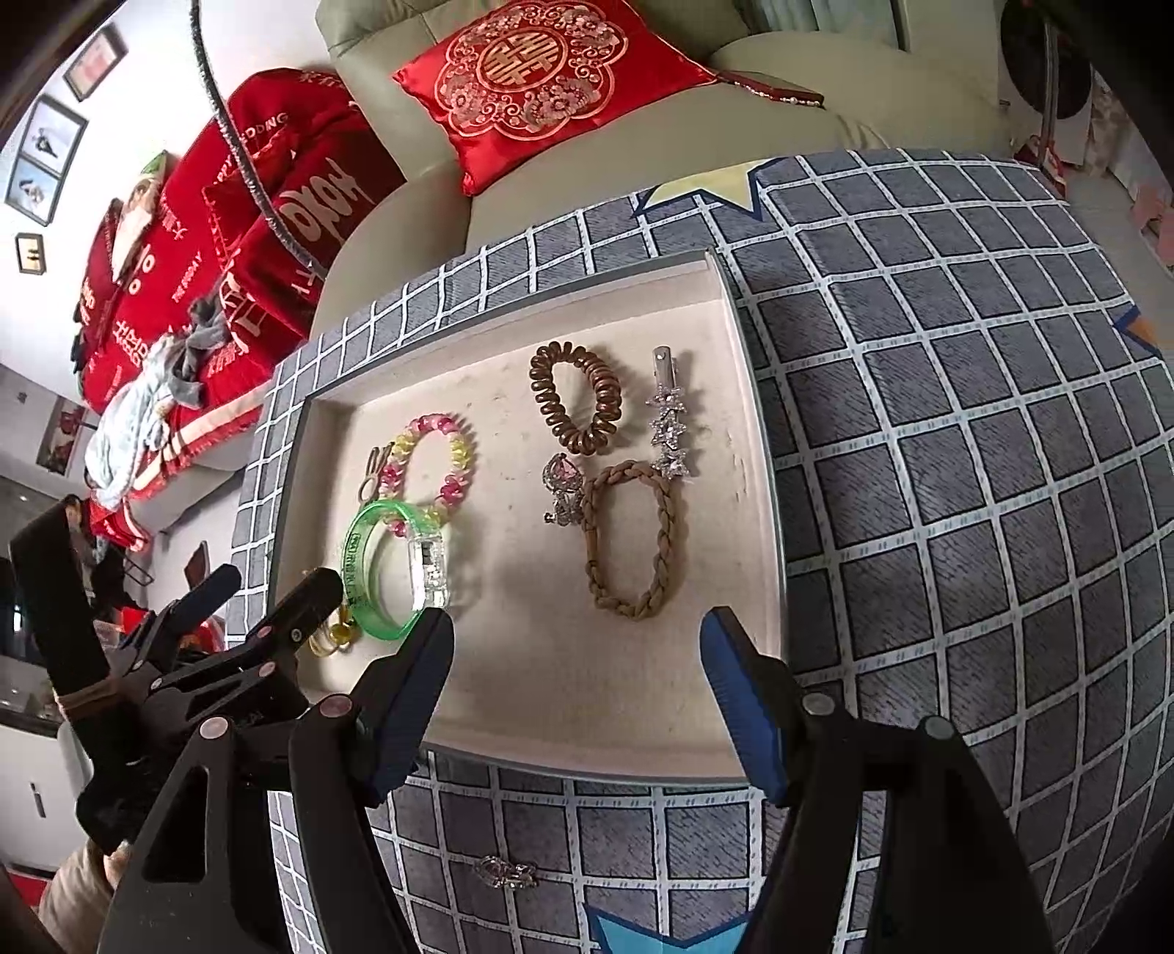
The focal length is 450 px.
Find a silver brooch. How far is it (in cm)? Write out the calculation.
Position in the image: (560, 475)
Edges: (563, 453), (563, 525)
Apparent span = 525 - 453 = 72 px
Actual span ≈ 3.2 cm
Depth = focal length · actual span / apparent span = 450 · 3.2 / 72 = 20.0 cm
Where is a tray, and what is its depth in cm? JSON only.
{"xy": [556, 684], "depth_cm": 18.3}
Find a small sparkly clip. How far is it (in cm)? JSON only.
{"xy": [670, 428], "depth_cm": 19.0}
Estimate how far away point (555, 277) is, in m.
0.26
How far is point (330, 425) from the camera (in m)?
0.30
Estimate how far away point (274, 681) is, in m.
0.11
